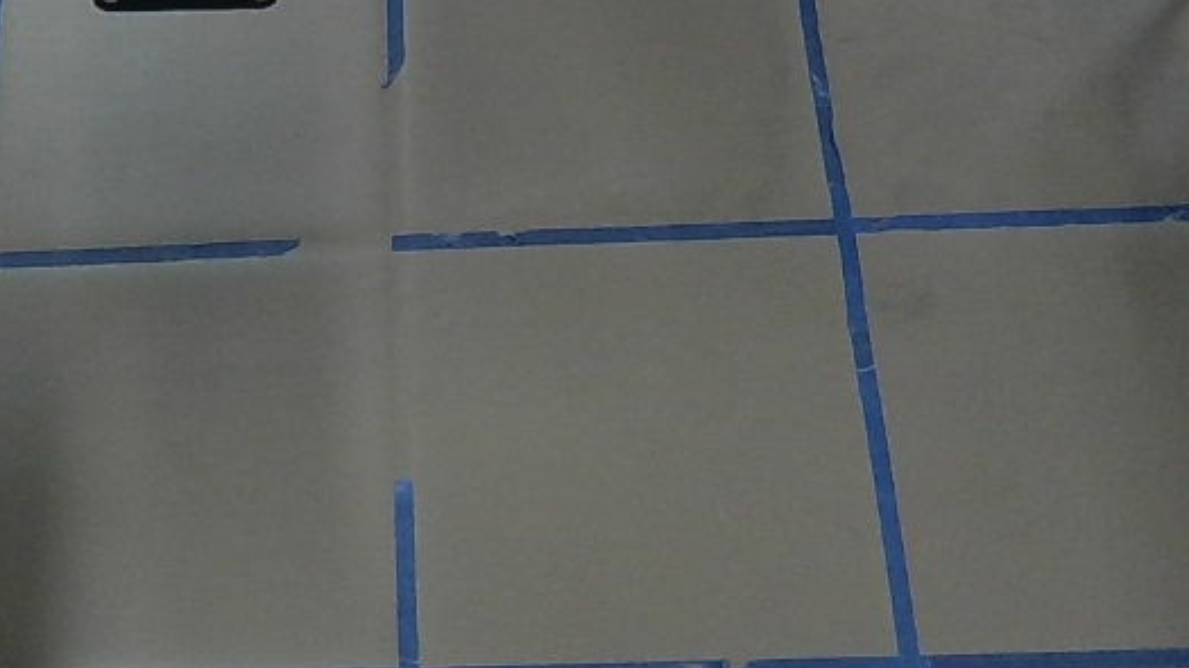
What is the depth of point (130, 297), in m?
0.876
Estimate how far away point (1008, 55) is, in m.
0.910
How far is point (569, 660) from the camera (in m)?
0.782
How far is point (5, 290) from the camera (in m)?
0.886
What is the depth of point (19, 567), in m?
0.823
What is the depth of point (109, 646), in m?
0.799
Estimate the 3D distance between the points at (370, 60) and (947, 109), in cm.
33.3
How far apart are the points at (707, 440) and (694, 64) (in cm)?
22.8
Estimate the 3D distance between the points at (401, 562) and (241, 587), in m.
0.083
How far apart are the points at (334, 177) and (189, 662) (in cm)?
28.1
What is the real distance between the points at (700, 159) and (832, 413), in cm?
16.3
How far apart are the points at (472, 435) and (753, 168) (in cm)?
22.5
